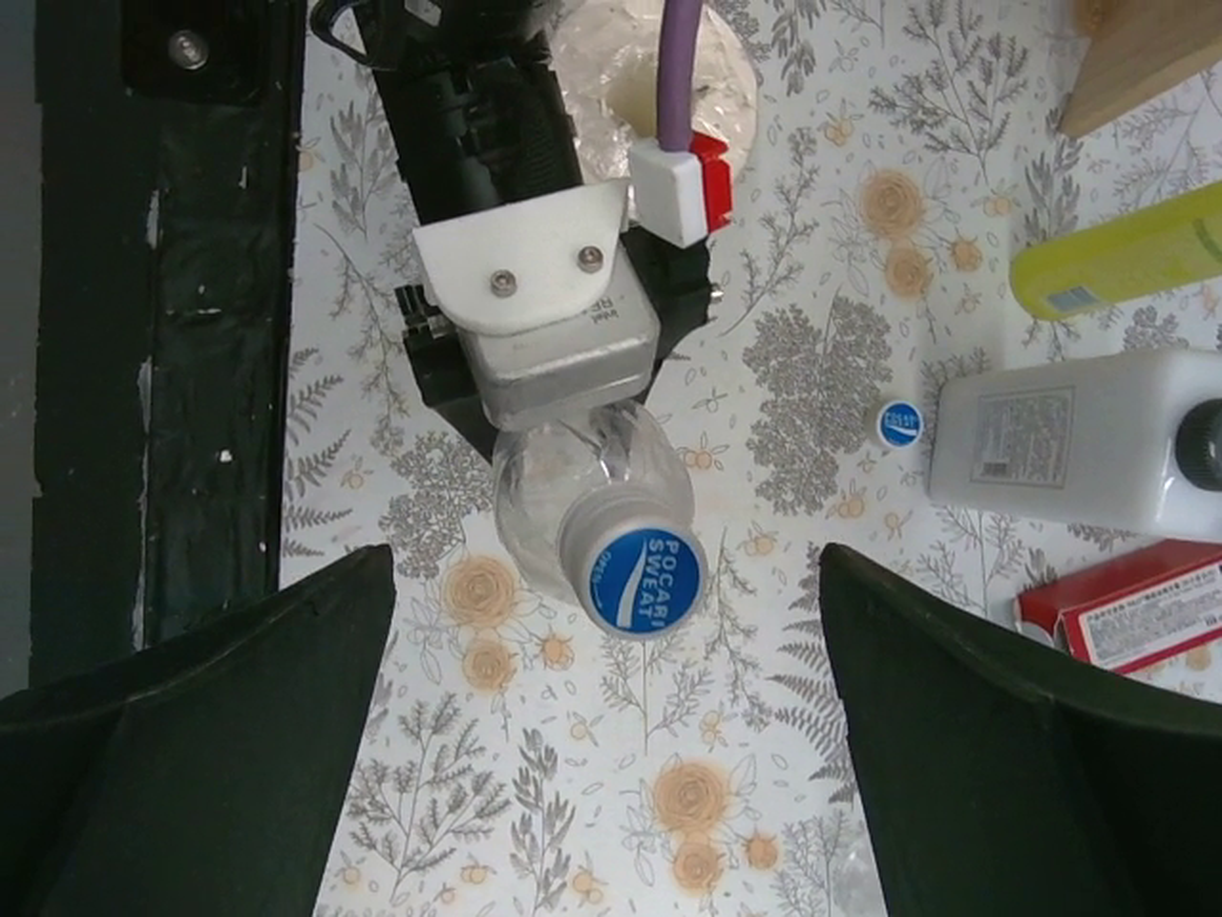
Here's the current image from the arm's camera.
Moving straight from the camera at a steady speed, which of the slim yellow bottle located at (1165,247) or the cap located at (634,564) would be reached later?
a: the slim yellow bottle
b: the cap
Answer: a
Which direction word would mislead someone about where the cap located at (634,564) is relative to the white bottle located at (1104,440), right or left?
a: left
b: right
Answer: b
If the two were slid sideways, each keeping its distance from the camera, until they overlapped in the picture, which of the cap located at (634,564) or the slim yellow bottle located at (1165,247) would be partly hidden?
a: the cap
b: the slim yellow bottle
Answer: b
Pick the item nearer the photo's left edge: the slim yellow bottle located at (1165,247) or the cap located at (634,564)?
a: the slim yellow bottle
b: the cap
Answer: b
